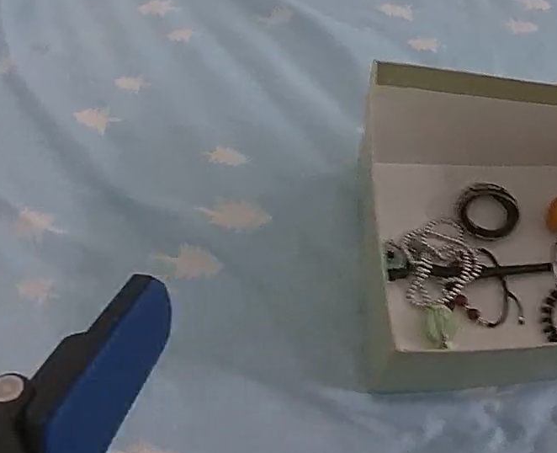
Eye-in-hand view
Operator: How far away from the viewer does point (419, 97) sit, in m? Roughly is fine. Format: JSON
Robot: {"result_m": 0.31}
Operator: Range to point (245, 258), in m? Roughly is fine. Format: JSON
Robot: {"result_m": 0.36}
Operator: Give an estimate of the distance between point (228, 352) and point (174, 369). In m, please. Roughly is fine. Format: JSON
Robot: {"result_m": 0.04}
